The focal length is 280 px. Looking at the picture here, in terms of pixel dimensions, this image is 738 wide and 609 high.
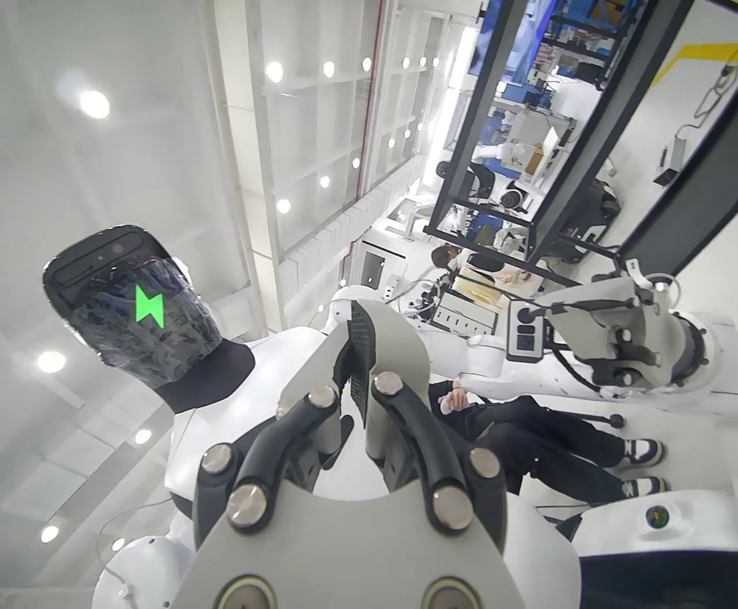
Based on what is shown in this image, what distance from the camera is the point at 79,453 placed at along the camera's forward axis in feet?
8.737

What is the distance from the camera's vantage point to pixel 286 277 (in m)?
3.999

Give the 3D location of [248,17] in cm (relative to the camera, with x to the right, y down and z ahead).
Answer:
(-88.8, -233.7, 201.5)

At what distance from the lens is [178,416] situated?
1.267 feet

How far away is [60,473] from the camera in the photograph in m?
2.534

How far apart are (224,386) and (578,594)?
59.1cm

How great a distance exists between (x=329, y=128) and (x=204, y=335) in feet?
13.749

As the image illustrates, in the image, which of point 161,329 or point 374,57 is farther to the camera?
point 374,57

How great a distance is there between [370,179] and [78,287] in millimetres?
5178

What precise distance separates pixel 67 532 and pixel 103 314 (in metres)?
4.033

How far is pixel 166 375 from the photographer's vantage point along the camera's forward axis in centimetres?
37.4

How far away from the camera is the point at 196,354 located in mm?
386

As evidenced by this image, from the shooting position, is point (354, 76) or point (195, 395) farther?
point (354, 76)

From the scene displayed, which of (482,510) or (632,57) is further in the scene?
(632,57)

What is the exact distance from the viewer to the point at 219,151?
278.7 centimetres

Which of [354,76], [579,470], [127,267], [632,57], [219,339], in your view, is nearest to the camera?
[127,267]

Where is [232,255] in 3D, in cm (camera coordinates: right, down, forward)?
(-161.0, -64.3, 348.5)

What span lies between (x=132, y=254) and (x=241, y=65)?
2.878 m

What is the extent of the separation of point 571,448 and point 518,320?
888mm

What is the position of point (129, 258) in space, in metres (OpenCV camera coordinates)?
(-0.298, -0.063, 0.351)

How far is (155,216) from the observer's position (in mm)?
2538

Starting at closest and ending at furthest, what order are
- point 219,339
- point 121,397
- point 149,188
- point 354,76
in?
point 219,339 → point 149,188 → point 121,397 → point 354,76

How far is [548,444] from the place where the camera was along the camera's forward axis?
0.878 metres
